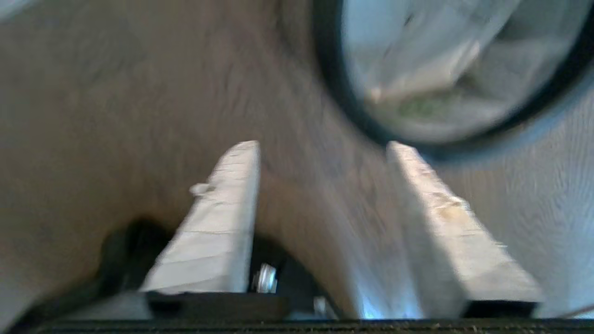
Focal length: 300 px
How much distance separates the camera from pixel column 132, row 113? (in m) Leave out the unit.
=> 0.535
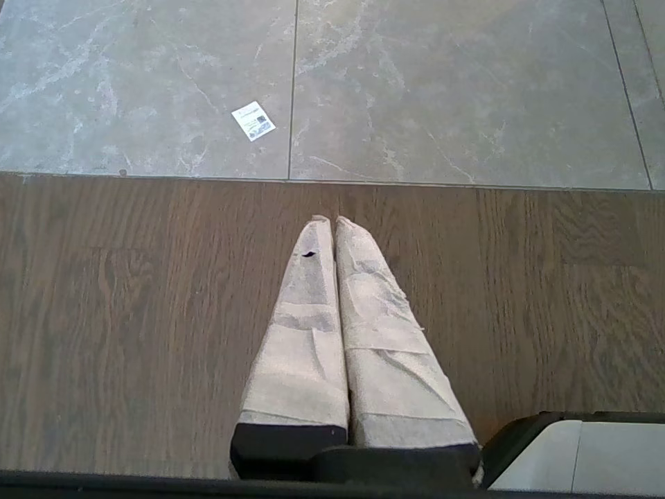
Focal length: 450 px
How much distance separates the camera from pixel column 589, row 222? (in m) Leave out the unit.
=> 0.798
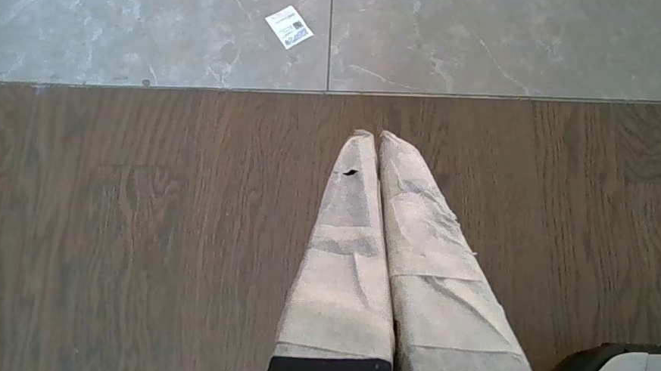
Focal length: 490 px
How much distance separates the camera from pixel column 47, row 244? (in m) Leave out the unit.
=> 0.703
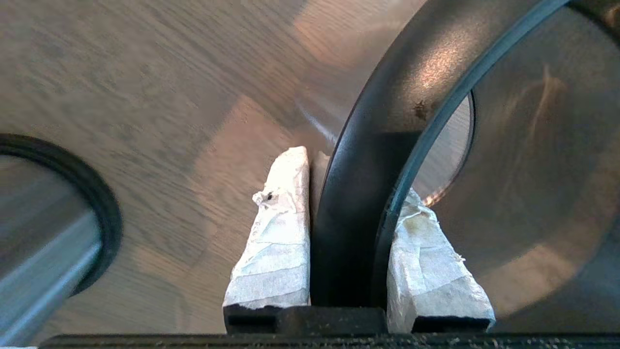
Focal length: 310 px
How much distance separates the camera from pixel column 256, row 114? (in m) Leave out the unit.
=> 0.466
